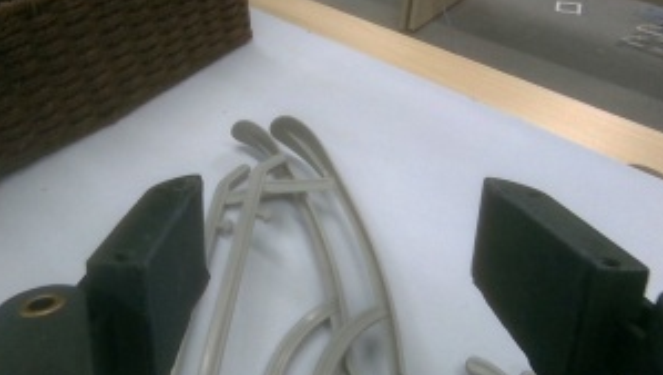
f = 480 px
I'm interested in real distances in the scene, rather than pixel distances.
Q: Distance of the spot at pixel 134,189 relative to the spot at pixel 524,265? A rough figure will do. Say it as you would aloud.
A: three hundred twenty-two millimetres
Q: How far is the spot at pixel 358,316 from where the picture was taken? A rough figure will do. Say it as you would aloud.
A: two hundred seventy-four millimetres
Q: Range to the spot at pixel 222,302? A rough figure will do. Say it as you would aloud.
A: two hundred eighty-seven millimetres
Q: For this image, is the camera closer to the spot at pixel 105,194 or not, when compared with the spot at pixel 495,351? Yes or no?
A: no
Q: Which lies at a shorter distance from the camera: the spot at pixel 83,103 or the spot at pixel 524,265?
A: the spot at pixel 524,265
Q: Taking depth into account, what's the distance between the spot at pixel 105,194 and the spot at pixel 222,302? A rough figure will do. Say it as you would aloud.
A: one hundred thirty-six millimetres
